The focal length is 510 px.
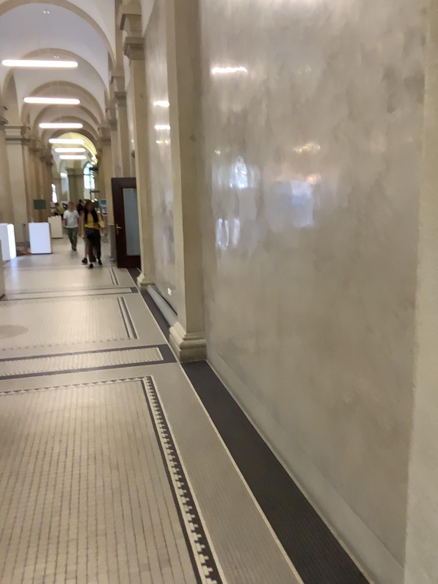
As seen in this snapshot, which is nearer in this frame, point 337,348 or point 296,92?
point 337,348

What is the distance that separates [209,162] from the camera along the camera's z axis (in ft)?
14.8

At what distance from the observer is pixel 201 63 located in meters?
4.55

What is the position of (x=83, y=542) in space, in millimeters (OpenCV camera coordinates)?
(-634, 1171, 2407)

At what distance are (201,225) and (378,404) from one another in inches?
127

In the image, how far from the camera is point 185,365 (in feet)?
16.2

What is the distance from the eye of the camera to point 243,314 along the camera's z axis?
3.71 meters

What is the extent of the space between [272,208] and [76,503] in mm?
1943

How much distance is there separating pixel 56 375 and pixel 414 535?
3850 millimetres

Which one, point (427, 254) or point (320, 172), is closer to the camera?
point (427, 254)

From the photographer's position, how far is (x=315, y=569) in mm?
2184

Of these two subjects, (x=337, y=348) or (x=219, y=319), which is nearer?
(x=337, y=348)

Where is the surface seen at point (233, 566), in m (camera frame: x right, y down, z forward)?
(0.06, 1.18, 2.21)

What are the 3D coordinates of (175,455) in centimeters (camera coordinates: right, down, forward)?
(-27, 101, 319)

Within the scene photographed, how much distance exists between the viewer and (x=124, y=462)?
3122 millimetres

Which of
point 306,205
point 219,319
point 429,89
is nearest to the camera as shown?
point 429,89

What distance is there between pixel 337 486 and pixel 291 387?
642mm

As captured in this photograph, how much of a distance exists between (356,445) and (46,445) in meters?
2.12

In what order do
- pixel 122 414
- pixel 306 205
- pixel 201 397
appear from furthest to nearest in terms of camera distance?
1. pixel 201 397
2. pixel 122 414
3. pixel 306 205

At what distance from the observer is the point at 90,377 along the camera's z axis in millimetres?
4659

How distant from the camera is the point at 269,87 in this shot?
2.89 metres

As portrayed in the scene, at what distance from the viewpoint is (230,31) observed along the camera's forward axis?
3550 mm

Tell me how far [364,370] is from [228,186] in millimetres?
2139
